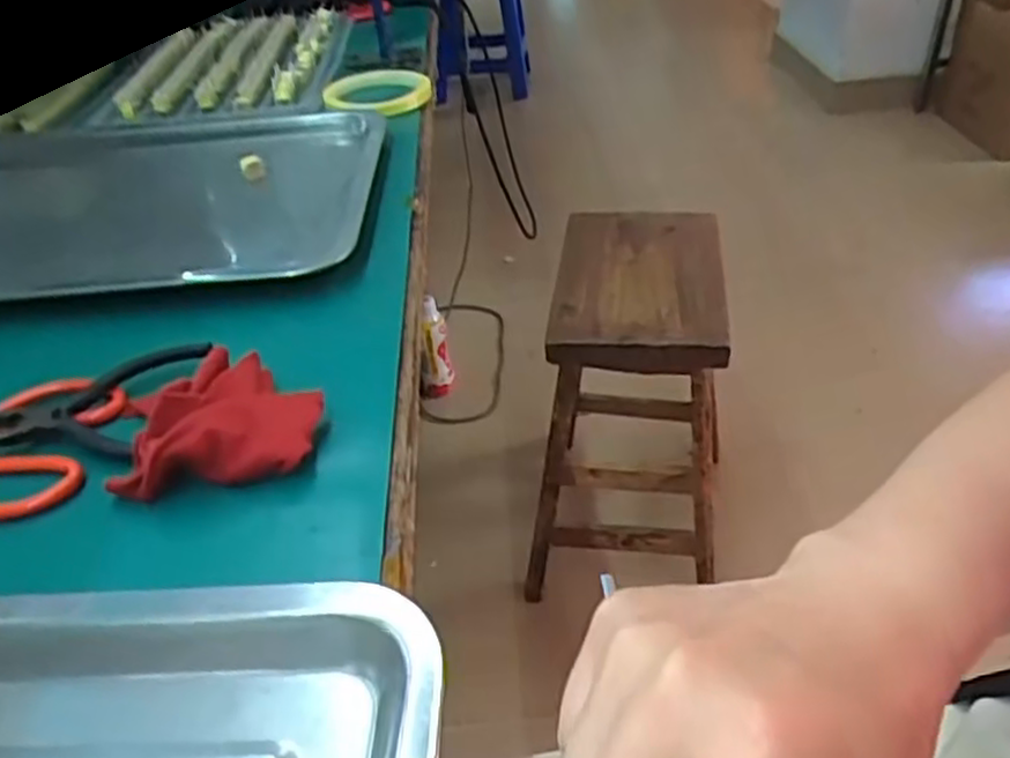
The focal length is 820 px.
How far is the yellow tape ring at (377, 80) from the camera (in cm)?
76.3
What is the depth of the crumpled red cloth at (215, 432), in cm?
38.7
